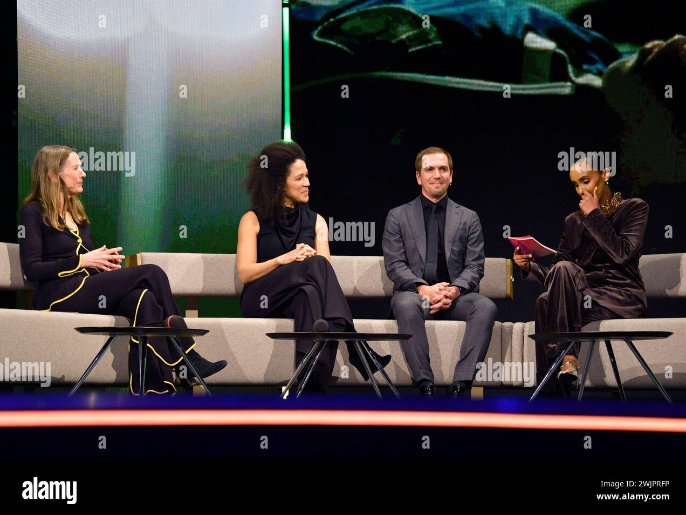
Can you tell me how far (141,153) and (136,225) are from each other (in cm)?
41

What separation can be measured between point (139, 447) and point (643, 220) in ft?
10.2

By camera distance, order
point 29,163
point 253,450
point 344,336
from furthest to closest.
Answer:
point 29,163, point 344,336, point 253,450

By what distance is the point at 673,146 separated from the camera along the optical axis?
4970 mm

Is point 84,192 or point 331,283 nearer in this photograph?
point 331,283

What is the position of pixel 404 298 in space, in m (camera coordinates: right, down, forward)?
(0.28, 0.19, 3.78)

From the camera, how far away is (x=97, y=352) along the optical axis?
3591 millimetres

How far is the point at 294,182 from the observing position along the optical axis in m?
4.02

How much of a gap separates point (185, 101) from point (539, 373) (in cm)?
251

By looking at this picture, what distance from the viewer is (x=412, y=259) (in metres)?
4.08

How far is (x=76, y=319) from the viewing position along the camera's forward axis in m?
3.51

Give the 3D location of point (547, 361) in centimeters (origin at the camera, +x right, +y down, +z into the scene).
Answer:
(90, 46, 364)

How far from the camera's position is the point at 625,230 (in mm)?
3935

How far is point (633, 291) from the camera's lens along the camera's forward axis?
386 cm

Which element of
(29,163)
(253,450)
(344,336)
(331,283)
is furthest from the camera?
(29,163)

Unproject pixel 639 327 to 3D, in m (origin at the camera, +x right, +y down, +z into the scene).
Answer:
(1.33, 0.31, 3.70)

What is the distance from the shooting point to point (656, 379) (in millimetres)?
3141

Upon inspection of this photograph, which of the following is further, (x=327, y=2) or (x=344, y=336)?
(x=327, y=2)

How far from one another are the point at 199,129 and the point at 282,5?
3.01ft

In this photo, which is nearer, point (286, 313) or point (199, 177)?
point (286, 313)

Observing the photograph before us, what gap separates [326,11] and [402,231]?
1.73 m

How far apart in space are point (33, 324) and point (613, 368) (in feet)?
7.58

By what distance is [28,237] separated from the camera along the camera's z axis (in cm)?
363
